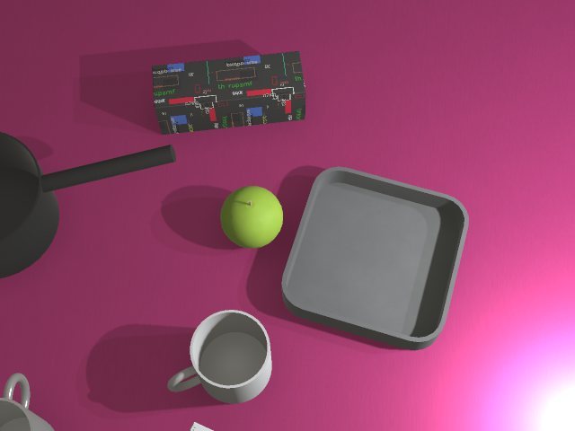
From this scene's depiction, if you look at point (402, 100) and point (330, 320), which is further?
point (402, 100)

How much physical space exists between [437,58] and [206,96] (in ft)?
1.152

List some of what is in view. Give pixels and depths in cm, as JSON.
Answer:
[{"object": "tray", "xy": [375, 258], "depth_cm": 104.1}]

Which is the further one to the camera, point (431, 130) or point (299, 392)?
point (431, 130)

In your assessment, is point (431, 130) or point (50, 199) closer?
point (50, 199)

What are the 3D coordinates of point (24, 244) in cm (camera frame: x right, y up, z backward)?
(-32.4, -3.6, -99.4)

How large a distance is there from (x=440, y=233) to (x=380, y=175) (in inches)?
4.53

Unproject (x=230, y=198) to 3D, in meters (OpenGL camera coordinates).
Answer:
(-0.072, 0.021, -1.010)

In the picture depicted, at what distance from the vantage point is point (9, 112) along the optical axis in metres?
1.139

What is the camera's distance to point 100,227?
41.91 inches

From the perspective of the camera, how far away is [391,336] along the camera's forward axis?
965 mm

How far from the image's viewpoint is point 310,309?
97.6cm

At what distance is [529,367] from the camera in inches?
38.72

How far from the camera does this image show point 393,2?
1217mm

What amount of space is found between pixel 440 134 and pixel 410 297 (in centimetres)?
24.7

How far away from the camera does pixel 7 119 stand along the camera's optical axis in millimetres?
1134

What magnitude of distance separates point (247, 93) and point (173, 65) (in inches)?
4.32

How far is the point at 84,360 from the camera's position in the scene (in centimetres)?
99.0
